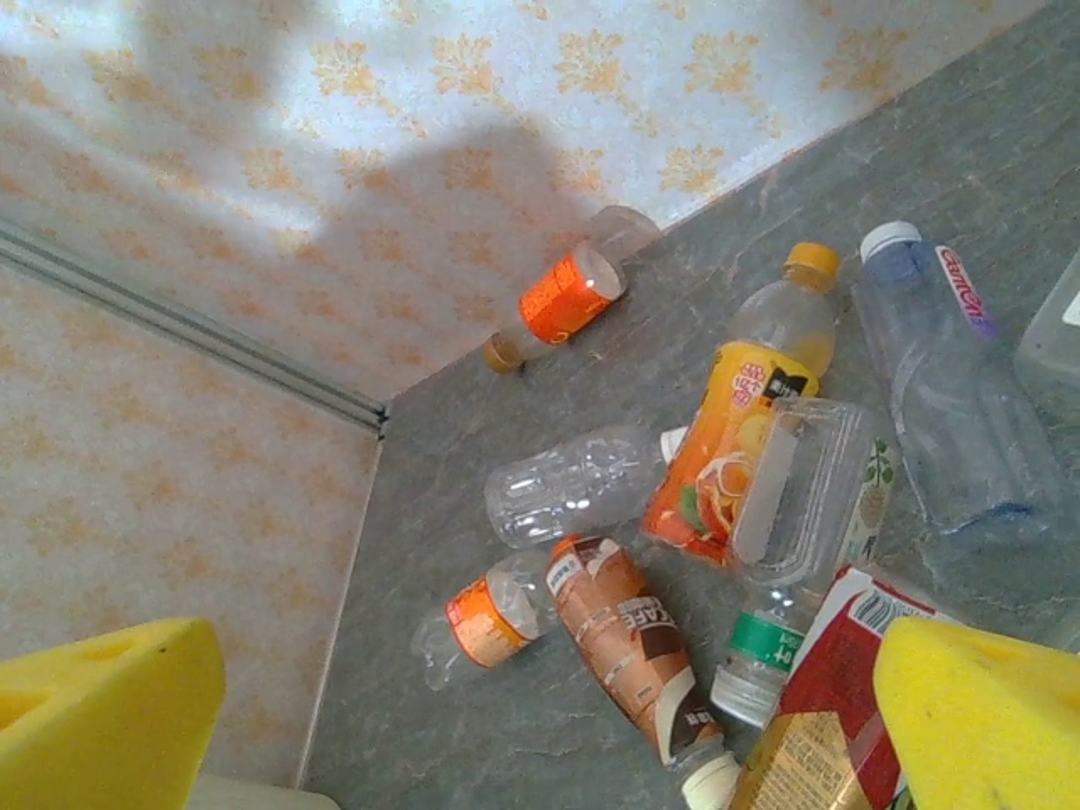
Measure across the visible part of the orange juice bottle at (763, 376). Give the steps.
Real span ≈ 20.2 cm
Endpoints: (687, 550), (822, 245)
Span in the image = sqrt((822 - 687)^2 + (550 - 245)^2) = 334 px
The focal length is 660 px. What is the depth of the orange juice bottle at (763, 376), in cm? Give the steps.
Distance = focal length * real span / span in the image = 660 * 20.2 / 334 = 39.9 cm
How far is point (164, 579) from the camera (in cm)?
70.3
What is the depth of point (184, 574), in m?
0.717
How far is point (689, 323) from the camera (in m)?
0.519
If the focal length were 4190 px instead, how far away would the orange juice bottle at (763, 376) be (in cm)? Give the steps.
Distance = focal length * real span / span in the image = 4190 * 20.2 / 334 = 253.4 cm
